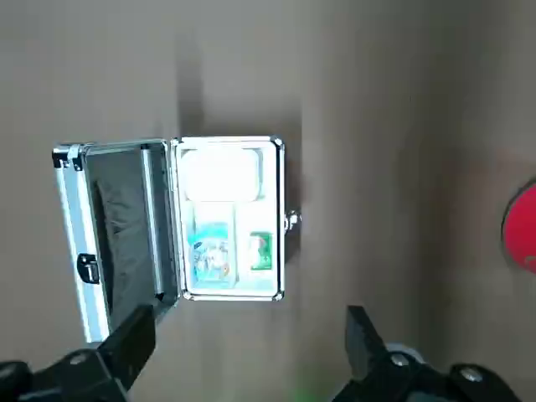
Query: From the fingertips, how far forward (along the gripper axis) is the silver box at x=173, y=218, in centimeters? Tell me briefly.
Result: Approx. 34cm.
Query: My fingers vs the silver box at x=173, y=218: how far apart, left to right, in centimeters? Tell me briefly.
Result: Maybe 14cm left.
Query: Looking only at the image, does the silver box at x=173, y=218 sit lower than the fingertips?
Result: No.
